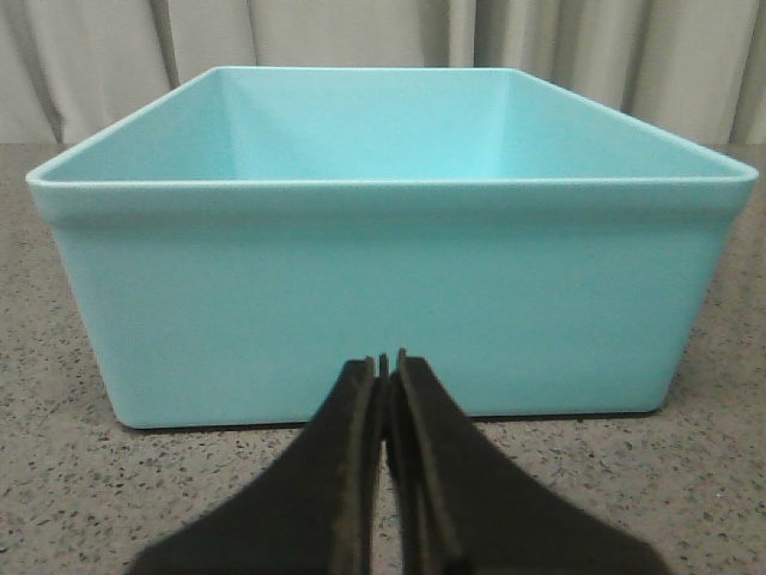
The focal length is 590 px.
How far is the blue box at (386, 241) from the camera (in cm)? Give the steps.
Actual size ≈ 22.1 cm
Edges: (60, 252), (729, 230)
Size in pixels = sqrt((729 - 60)^2 + (252 - 230)^2) = 669 px
Distance = focal length * actual size / size in pixels = 590 * 22.1 / 669 = 19.5 cm
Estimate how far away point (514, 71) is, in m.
0.47
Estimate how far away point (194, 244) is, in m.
0.19
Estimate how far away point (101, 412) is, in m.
0.24
